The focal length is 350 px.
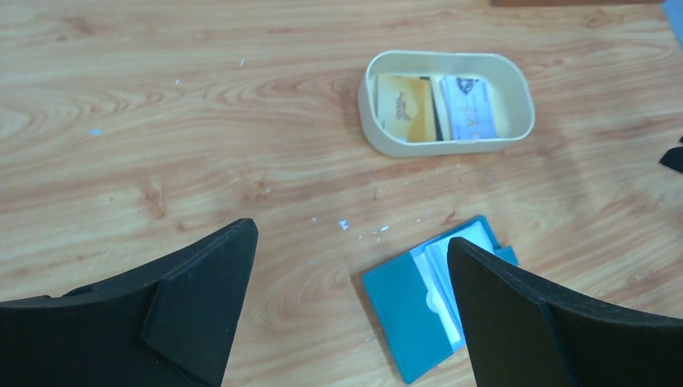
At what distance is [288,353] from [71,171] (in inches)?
9.36

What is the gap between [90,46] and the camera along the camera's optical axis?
315 millimetres

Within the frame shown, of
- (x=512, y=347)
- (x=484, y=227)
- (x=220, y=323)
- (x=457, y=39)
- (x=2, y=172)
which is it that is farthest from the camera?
(x=457, y=39)

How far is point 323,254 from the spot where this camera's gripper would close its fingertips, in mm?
179

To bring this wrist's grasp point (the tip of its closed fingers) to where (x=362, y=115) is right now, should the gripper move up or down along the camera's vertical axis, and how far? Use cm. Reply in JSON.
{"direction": "up", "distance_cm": 9.9}

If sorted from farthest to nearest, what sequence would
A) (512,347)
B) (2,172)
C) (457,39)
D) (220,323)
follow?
(457,39)
(2,172)
(220,323)
(512,347)

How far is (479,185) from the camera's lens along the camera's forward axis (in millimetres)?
387

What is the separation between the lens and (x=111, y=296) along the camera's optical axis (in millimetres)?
74

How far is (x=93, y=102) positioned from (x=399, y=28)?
1.073 feet

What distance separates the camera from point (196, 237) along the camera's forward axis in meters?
0.299

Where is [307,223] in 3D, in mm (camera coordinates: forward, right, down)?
(327, -38, 25)

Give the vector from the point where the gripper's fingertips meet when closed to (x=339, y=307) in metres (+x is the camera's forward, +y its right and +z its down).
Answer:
(0.166, -0.007, 0.082)

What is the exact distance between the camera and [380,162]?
362 mm

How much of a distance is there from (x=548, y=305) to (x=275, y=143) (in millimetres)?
295

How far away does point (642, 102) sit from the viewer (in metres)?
0.495

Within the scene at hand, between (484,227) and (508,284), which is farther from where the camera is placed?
(484,227)

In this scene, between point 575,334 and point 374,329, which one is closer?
point 575,334

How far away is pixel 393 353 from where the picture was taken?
1.009 ft

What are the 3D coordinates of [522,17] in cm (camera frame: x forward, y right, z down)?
(47.2, 24.0, -24.6)

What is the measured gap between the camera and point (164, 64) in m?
0.328

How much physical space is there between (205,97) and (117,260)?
0.164 metres

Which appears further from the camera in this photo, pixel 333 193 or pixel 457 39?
pixel 457 39

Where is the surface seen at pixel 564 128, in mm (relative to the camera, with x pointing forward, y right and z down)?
(442, 278, -88)

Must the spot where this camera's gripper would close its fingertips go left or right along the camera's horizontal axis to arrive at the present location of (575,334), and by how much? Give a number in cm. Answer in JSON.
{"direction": "right", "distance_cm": 4.6}

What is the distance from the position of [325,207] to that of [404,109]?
0.138 meters

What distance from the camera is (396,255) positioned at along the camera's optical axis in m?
0.342

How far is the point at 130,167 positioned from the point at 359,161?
0.684ft
